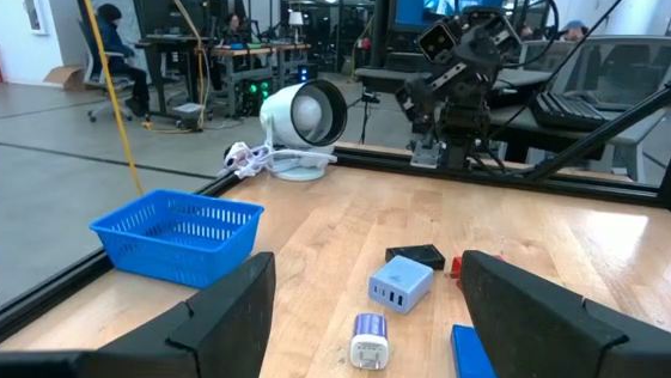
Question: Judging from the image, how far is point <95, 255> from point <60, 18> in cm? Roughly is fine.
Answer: Approx. 549 centimeters

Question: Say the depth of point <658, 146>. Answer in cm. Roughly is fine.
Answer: Approx. 279 centimeters

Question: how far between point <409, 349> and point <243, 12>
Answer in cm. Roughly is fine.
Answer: Approx. 431 centimeters

